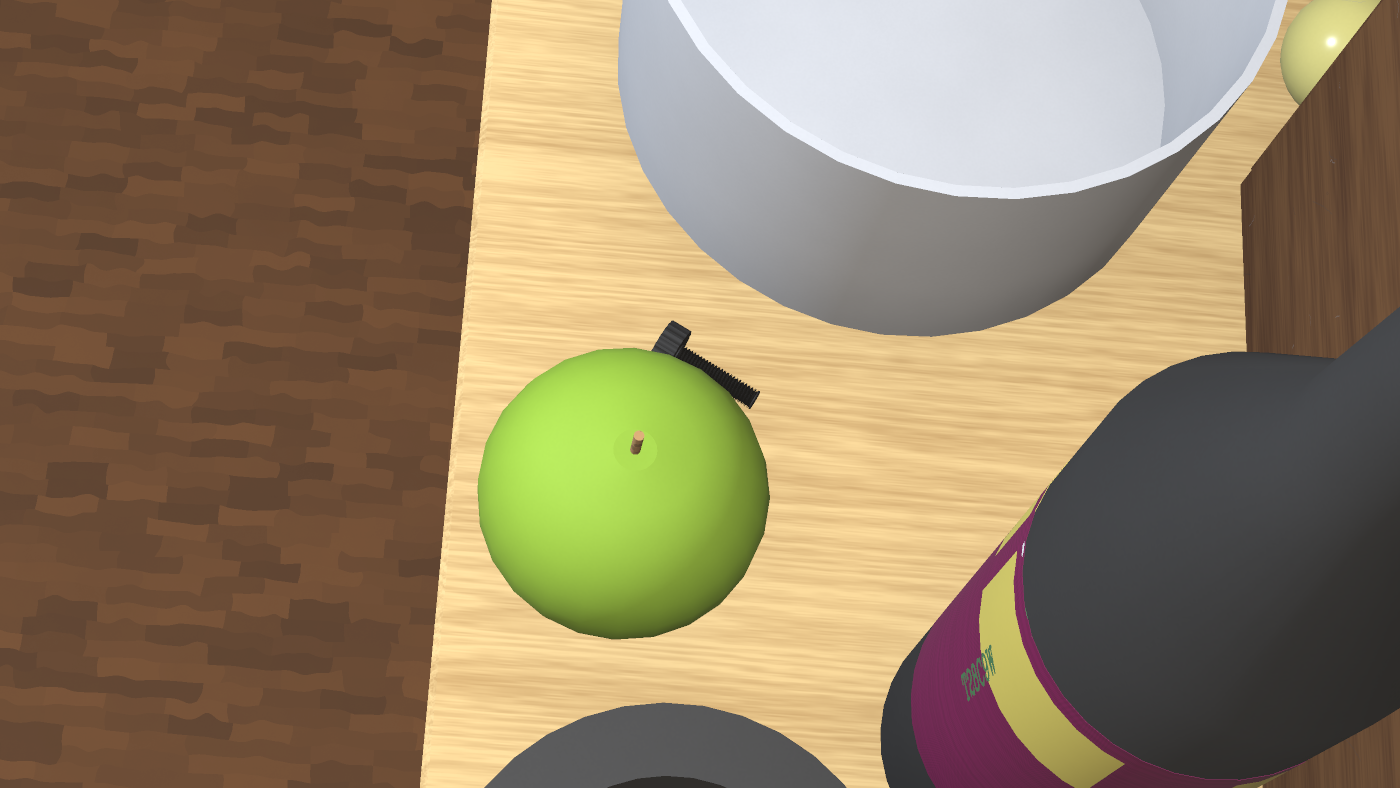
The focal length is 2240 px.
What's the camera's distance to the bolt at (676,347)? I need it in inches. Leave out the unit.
23.8
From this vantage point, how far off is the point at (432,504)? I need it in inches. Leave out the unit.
50.8
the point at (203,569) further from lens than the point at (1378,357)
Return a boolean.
True
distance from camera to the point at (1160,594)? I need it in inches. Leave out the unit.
15.5
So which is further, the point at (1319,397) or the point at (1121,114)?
point at (1121,114)
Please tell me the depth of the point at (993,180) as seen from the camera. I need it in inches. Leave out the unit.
25.4
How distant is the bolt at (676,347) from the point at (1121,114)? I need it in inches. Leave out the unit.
6.2
